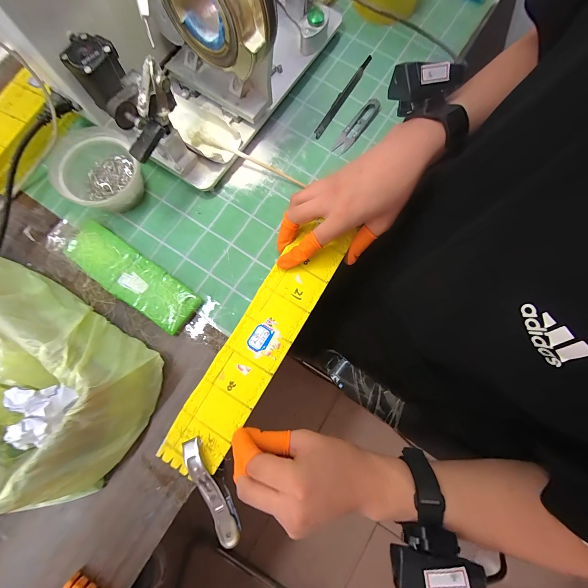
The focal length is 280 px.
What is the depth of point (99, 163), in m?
0.325
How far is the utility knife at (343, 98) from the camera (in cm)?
40.4
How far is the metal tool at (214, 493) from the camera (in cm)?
29.4
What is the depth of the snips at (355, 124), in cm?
39.6
